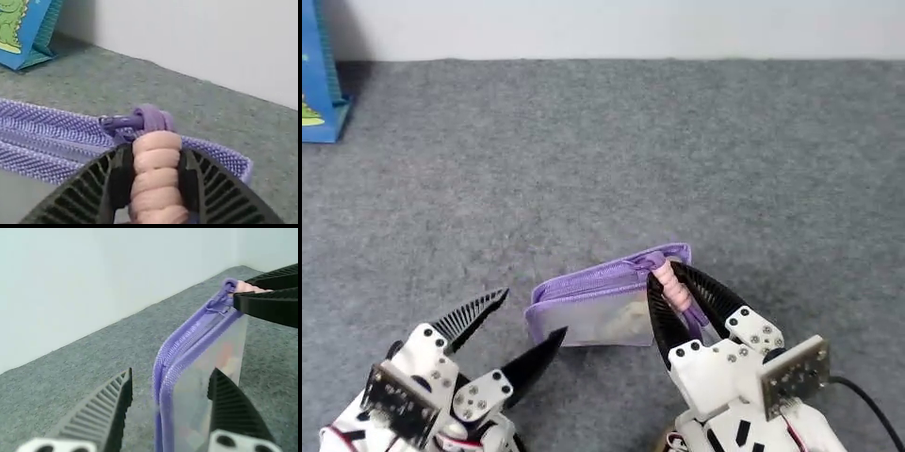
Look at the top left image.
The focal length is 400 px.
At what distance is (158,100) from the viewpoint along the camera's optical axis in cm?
56.6

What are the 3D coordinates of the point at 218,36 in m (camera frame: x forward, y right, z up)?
(0.574, 0.102, 0.110)

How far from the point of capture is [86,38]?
0.714 metres

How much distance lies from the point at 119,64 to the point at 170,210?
54.7cm

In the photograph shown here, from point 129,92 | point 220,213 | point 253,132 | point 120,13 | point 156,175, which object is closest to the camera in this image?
point 220,213

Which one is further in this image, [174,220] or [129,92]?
[129,92]

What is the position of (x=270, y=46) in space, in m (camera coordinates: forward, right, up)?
(0.540, 0.168, 0.090)

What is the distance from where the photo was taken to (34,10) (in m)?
0.605

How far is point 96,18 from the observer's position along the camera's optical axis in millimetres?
681

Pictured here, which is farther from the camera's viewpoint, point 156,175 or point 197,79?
point 197,79

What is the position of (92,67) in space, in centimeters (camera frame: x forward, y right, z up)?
(63.8, -8.9, 7.0)

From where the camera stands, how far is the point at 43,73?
61.4cm

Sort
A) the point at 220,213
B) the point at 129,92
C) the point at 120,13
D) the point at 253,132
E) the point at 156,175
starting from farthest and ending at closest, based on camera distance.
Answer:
the point at 120,13 → the point at 129,92 → the point at 253,132 → the point at 156,175 → the point at 220,213

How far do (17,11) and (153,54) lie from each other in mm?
217

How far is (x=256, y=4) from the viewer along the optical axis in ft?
1.710

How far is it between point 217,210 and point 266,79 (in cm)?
49.7

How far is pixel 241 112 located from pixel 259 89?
59mm

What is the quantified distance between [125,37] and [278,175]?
1.136 feet

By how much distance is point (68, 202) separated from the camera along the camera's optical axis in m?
0.100

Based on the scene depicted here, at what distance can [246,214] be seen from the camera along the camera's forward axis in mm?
96

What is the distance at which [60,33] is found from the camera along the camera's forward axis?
73.9cm

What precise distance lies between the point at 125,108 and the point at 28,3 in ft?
0.747

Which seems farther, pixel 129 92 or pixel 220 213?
pixel 129 92
